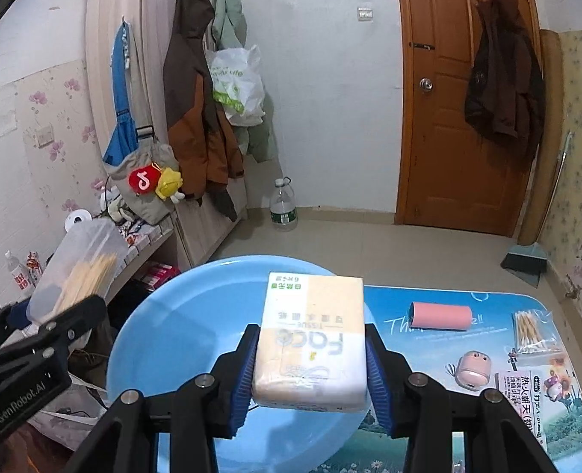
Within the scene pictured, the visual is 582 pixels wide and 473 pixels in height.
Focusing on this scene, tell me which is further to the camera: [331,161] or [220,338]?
[331,161]

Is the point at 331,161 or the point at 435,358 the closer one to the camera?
the point at 435,358

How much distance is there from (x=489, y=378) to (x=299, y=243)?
4.389ft

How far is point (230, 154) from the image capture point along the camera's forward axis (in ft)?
3.527

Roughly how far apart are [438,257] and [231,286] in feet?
4.274

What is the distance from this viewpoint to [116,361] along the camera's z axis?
190mm

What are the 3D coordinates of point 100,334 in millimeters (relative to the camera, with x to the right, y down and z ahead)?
(-748, 352, 762)

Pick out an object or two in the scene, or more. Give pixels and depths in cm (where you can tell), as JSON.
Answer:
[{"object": "pink roller", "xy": [439, 317], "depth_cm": 28.4}, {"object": "printed landscape cover", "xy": [566, 438]}, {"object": "printed packet", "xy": [531, 391]}, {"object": "blue basin", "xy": [180, 335], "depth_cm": 27.8}]

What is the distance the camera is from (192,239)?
1.190 m

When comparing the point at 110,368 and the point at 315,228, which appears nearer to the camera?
the point at 110,368

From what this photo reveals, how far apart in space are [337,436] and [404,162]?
58.88 inches

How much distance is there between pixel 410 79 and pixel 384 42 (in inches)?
9.93

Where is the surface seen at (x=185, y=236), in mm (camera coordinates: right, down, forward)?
(-486, -6, 1141)

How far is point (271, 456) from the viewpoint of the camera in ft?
0.597

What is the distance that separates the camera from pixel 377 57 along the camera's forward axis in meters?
1.101

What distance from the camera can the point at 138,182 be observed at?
32.42 inches

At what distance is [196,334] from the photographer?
0.962 ft

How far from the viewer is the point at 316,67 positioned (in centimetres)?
122.0
